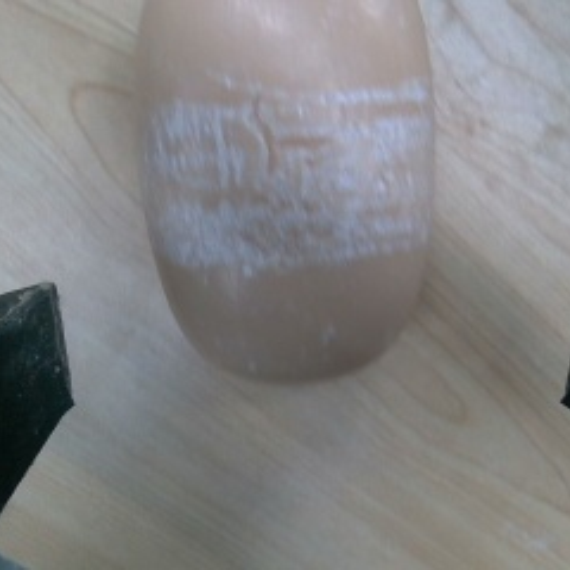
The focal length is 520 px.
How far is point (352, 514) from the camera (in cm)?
15.0
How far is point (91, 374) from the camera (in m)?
0.137
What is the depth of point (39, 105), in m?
0.115
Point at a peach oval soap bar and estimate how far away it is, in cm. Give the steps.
Location: (290, 179)
Edges: (143, 190), (433, 190)
Apparent span = 433 - 143 = 290 px
Actual span: about 5.5 cm
Distance from the camera = focal length * actual span / apparent span = 520 * 5.5 / 290 = 9.9 cm
